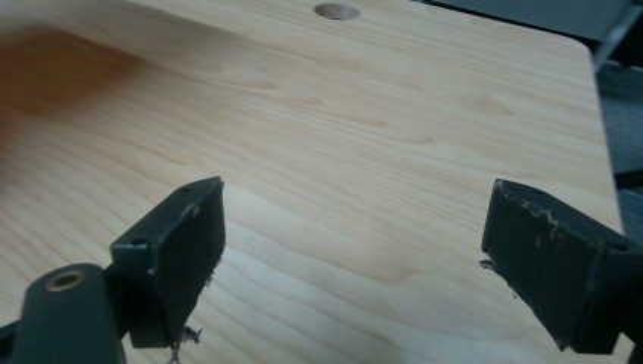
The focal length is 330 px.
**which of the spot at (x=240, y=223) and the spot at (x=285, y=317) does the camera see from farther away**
Probably the spot at (x=240, y=223).

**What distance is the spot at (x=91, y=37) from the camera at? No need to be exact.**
Roughly 0.28 meters.

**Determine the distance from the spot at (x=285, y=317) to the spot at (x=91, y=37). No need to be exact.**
Close to 0.29 meters.

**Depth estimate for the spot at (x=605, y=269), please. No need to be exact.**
Around 0.06 meters.

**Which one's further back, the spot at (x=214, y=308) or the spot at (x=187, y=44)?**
I'd go with the spot at (x=187, y=44).

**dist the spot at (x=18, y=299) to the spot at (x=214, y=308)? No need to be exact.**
Somewhere around 0.07 meters.

